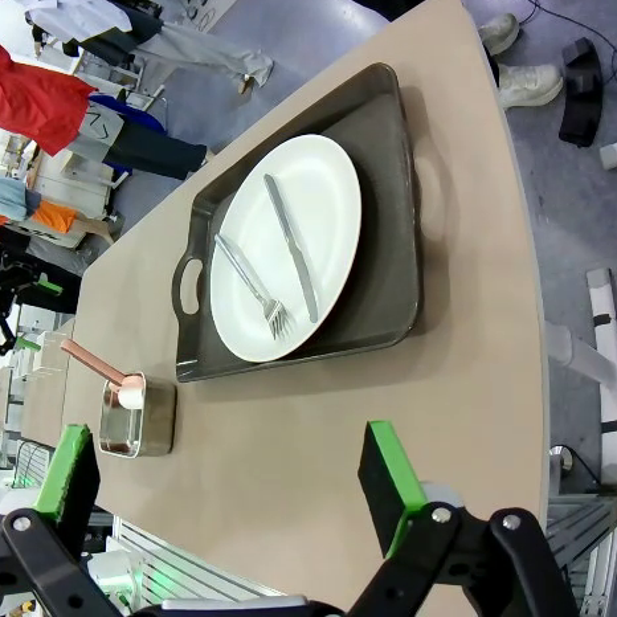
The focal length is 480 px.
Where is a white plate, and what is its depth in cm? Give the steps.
Location: (313, 172)
Edges: (248, 360), (322, 137)
Apparent span = √((322 - 248)² + (360 - 137)²) = 235 px
Actual span ≈ 25.5 cm
Distance = focal length · actual span / apparent span = 480 · 25.5 / 235 = 52.1 cm
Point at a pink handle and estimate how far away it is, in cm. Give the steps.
Location: (89, 359)
Edges: (62, 342), (122, 381)
Apparent span = √((122 - 62)² + (381 - 342)²) = 72 px
Actual span ≈ 10.8 cm
Distance = focal length · actual span / apparent span = 480 · 10.8 / 72 = 72.0 cm
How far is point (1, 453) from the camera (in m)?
3.66
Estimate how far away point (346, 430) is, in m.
0.41
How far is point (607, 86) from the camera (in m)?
0.96
